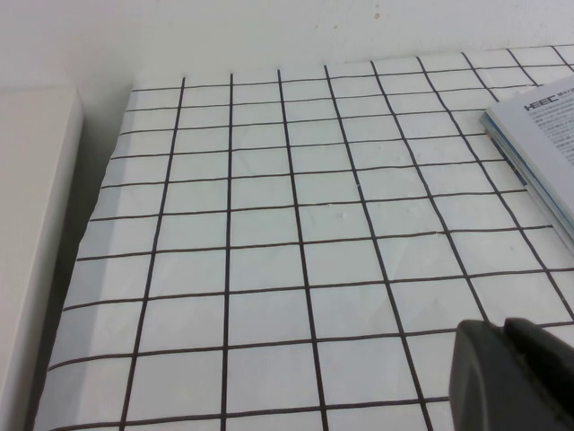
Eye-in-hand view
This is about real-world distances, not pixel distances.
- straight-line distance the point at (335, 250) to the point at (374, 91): 23.7 centimetres.
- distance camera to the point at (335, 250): 36.1 centimetres.
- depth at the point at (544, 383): 8.7 centimetres.
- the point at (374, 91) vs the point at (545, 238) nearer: The point at (545, 238).
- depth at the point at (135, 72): 56.7 centimetres.
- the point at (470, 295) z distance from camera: 32.7 centimetres.
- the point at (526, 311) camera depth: 31.6 centimetres.
